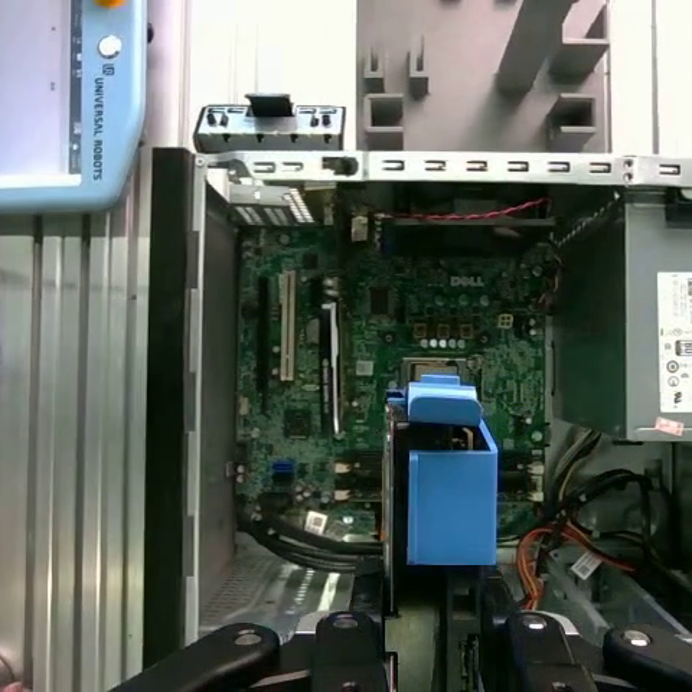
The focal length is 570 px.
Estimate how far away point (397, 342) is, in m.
0.45
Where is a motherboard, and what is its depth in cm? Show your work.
Pixel: (358, 309)
Edge pixels: (239, 375), (543, 380)
Apparent size = √((543 − 239)² + (380 − 375)²) = 304 px
Real size ≈ 24.1 cm
Distance from the camera = focal length × real size / apparent size = 570 × 24.1 / 304 = 45.2 cm
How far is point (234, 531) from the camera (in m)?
0.45
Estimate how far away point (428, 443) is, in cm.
13.0
